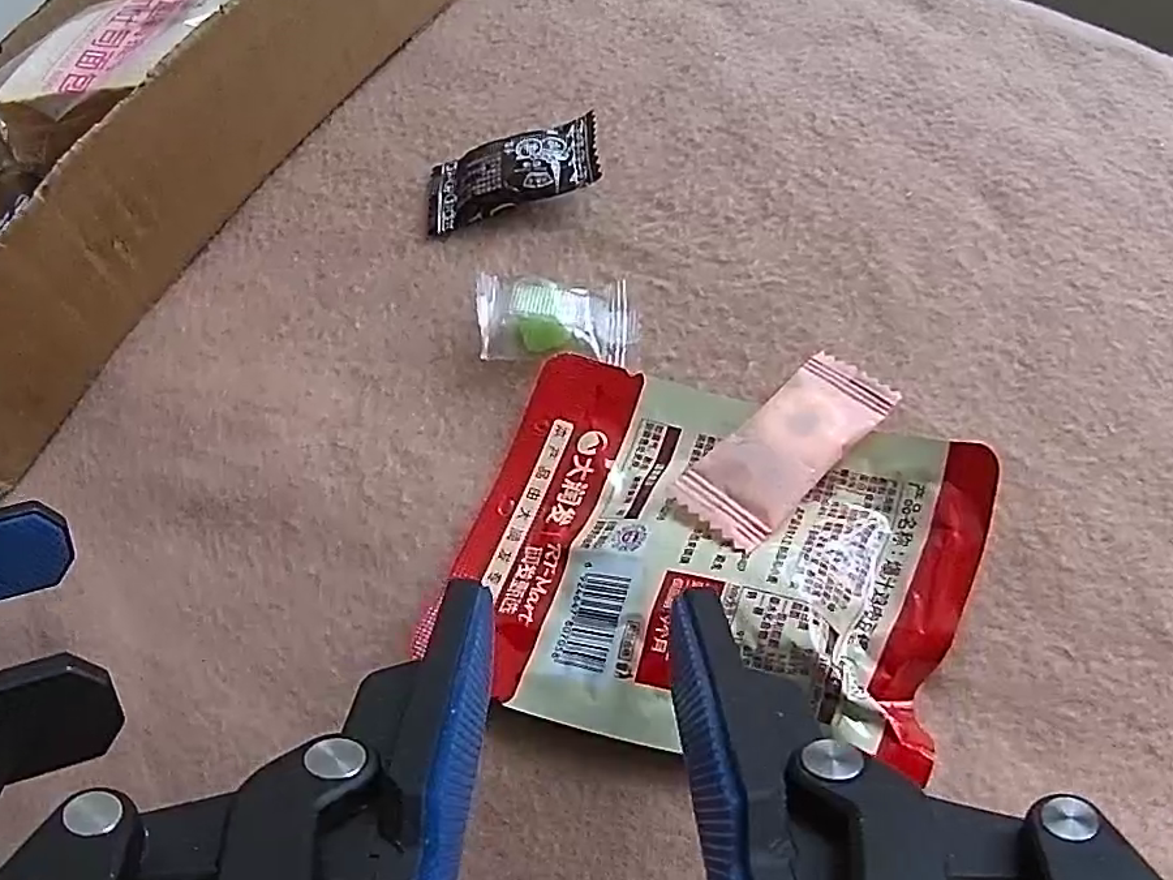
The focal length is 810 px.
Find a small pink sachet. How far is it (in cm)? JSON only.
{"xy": [789, 445], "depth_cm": 15.0}
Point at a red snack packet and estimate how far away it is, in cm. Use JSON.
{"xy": [735, 558], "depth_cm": 14.0}
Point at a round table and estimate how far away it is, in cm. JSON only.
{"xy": [1152, 205], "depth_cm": 17.0}
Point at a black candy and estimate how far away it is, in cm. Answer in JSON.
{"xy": [518, 174], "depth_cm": 20.7}
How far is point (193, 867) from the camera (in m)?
0.060
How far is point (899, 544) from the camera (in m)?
0.137
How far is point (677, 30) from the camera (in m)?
0.240
